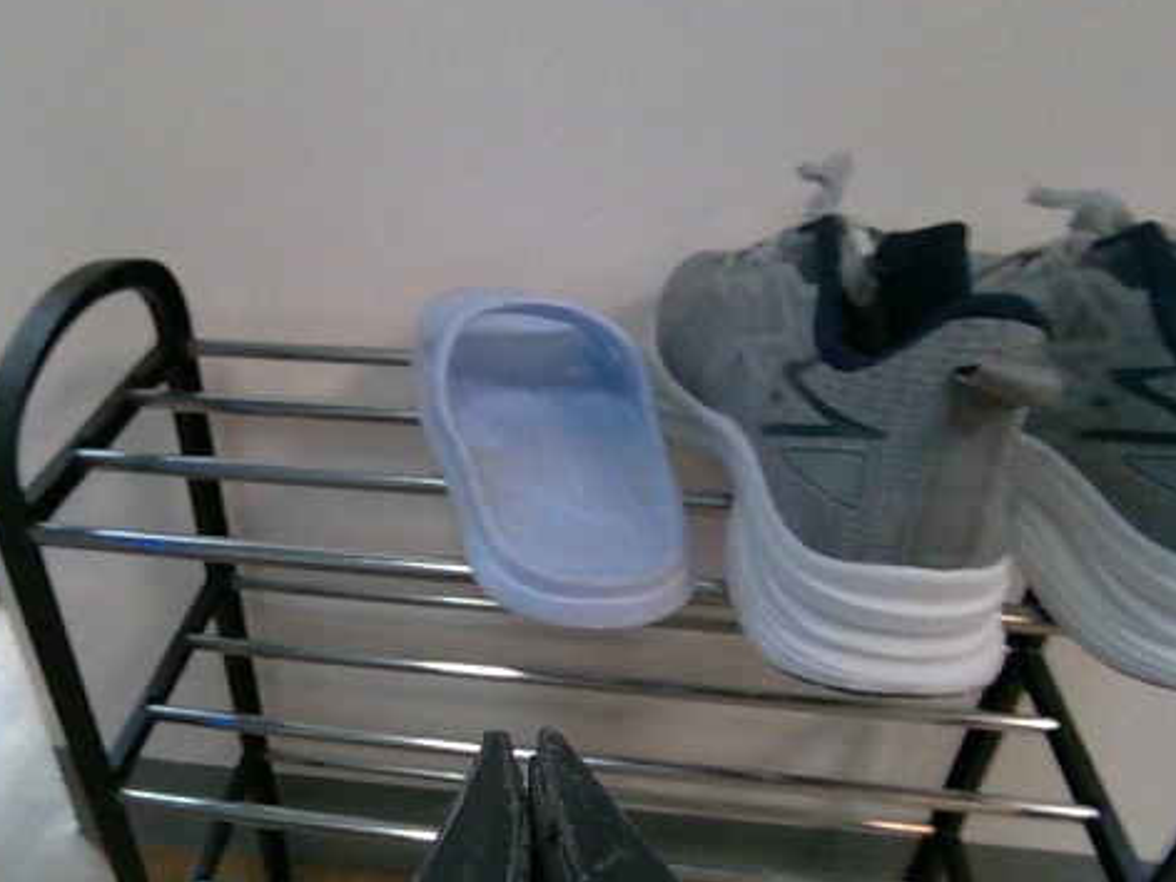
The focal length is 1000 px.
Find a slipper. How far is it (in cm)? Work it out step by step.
Location: (539, 424)
Edges: (449, 486), (656, 428)
Span in pixels = sqrt((656 - 449)**2 + (486 - 428)**2) = 215 px
Physical span ~ 8.8 cm
Depth = focal length * physical span / span in pixels = 1000 * 8.8 / 215 = 40.9 cm
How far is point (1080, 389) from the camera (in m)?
0.323
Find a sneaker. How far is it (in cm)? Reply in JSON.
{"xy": [855, 387], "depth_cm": 27.4}
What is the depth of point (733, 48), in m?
0.424
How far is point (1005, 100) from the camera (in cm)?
42.1
